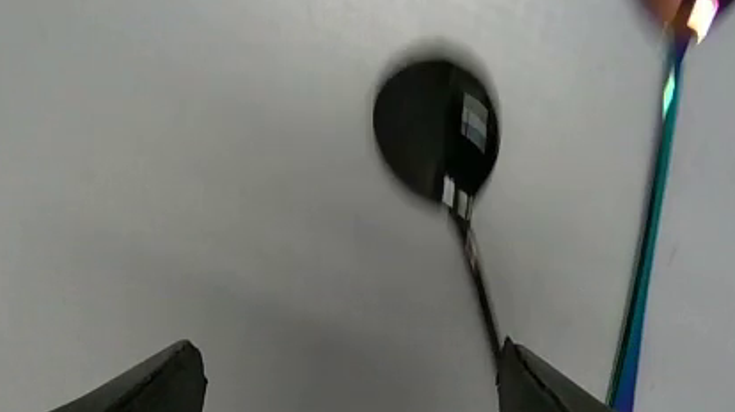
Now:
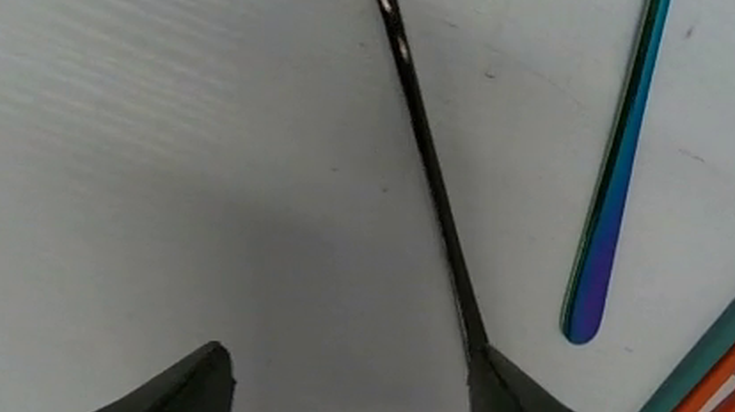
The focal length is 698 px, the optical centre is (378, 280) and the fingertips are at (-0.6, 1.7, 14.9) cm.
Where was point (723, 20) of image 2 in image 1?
[695, 245]
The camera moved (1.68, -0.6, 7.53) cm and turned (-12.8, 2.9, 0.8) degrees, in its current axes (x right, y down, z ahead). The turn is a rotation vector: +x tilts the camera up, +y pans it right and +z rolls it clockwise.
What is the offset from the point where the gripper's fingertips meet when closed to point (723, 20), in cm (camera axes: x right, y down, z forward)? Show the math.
In image 1: (695, 245)
Lens distortion: small
Corrected for the turn = (695, 245) rotated by (12.8, -2.9, -0.8) degrees = (662, 82)
Shift in y = 82 - 20 = 62 px
Pixels from centre = 82 - 280 = -198 px
Depth = (focal length * move down - pixels from centre * move ahead) / shift = (698 * (-0.6) - (-198) * 7.53) / 62 = (-418.8 - (-1490.94)) / 62 = 1072.14 / 62 = 17.3 cm
Right of the camera ≈ 8.7 cm
Down from the camera ≈ -6.5 cm
From the fingertips = (right, down, depth) - fingertips = (8.7, -6.5, 17.3) - (-0.6, 1.7, 14.9) = (9.3, -8.2, 2.4) cm
Would closing now pinch that exact spot? no
